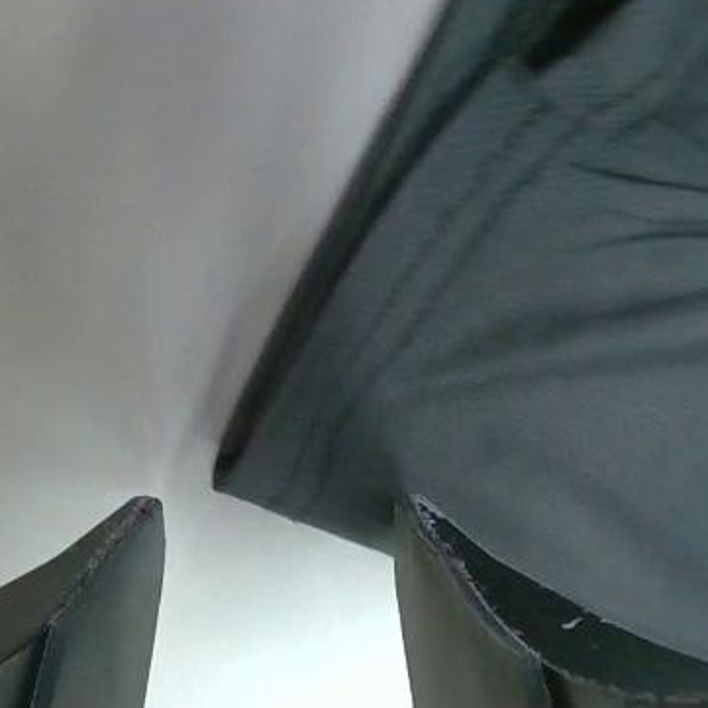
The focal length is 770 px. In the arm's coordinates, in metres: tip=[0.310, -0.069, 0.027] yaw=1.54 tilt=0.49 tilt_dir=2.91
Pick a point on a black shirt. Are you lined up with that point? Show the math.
Black shirt: pixel (614, 338)
Where the gripper would land: (272, 496)
Offset right in the image ~ 0.067 m
Offset up in the image ~ 0.031 m
Image right, in the arm's axes = (cos(yaw), sin(yaw)) = (cos(1.54), sin(1.54)) = (0.031, 1.000)
Image up, in the arm's axes = (-sin(yaw), cos(yaw)) = (-1.000, 0.031)
Move = offset right * image right + offset up * image up = 0.067 * (0.031, 1.000) + 0.031 * (-1.000, 0.031) = (-0.029, 0.068) m
Target = tip + move = (0.310, -0.069) + (-0.029, 0.068) = (0.281, -0.001) m
Distance to move = sqrt((-0.029)**2 + 0.068**2) = 0.074 m
Lined up (within 0.02 m)? 0.074 >= 0.02, so no
